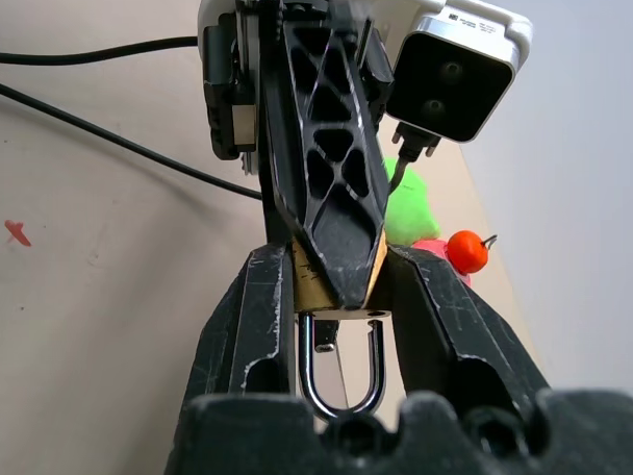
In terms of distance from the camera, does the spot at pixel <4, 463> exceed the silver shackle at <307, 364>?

yes

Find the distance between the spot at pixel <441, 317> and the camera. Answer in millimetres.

69

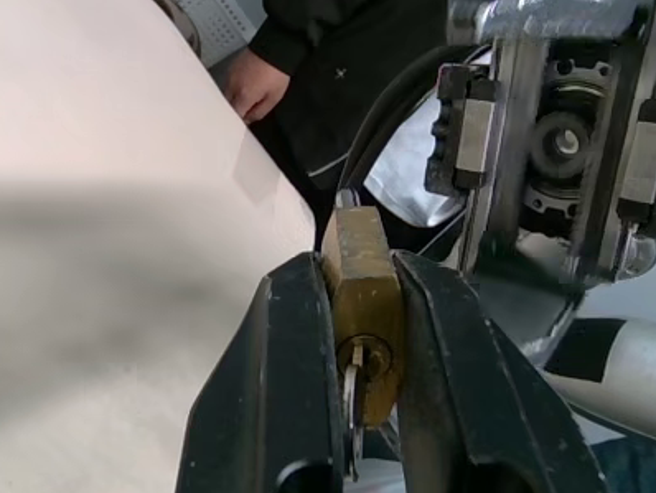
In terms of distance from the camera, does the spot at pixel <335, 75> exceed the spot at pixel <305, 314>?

yes

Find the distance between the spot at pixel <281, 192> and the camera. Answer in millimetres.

707

